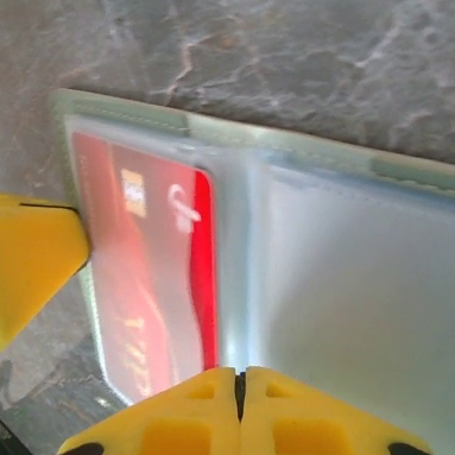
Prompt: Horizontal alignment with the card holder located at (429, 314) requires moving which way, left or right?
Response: right

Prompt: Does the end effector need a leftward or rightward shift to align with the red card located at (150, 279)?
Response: left

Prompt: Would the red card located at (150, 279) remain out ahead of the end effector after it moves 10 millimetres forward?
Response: yes

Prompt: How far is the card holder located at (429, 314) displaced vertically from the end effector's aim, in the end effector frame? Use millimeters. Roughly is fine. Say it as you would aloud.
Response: up by twenty-nine millimetres

